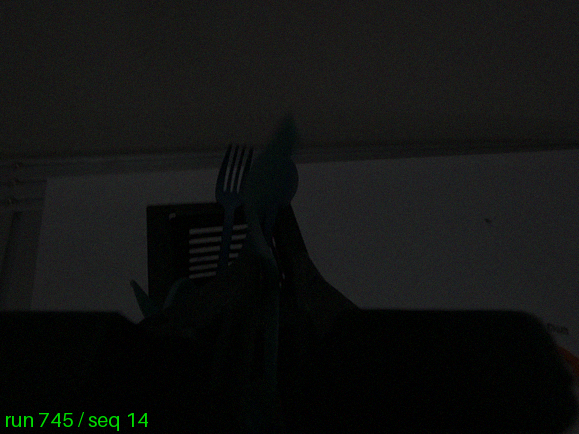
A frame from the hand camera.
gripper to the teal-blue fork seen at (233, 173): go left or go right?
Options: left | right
left

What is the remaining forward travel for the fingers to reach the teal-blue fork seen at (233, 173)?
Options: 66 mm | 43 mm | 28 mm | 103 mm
103 mm

